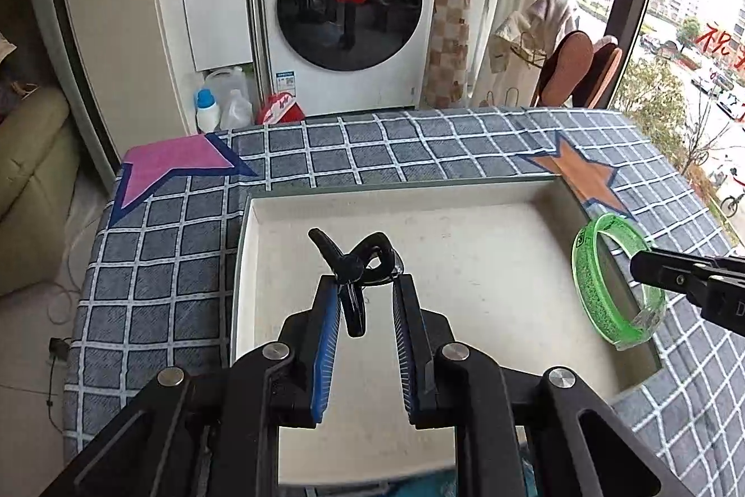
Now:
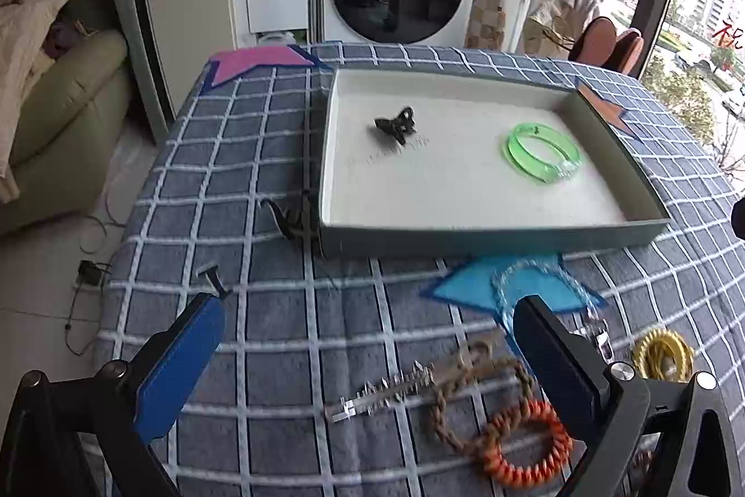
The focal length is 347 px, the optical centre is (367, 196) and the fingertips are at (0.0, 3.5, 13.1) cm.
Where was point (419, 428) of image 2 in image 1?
out of view
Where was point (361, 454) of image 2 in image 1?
out of view
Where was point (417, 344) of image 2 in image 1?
out of view
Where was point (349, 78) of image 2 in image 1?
[266, 206]
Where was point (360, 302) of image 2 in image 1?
out of view
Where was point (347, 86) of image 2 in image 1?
[264, 215]
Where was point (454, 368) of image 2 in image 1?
out of view
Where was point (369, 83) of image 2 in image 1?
[290, 209]
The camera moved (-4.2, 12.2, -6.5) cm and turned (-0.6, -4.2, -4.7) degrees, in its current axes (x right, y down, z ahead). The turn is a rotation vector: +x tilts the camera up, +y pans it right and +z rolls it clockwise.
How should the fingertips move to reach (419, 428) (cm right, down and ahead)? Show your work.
Match in image 1: out of view, so can't triangulate
Depth by eye: about 14.9 cm
Right of the camera: about 2.7 cm
Down from the camera: about 12.0 cm
From the fingertips = (right, down, depth) - fingertips = (2.7, 12.0, 14.9) - (0.0, 3.5, 13.1) = (2.7, 8.5, 1.8) cm
Between the fingers? no
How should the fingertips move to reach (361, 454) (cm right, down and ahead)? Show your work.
Match in image 1: out of view, so can't triangulate
Depth by eye: about 13.9 cm
Right of the camera: about -0.3 cm
Down from the camera: about 12.9 cm
From the fingertips = (right, down, depth) - fingertips = (-0.3, 12.9, 13.9) - (0.0, 3.5, 13.1) = (-0.3, 9.4, 0.8) cm
Between the fingers? no
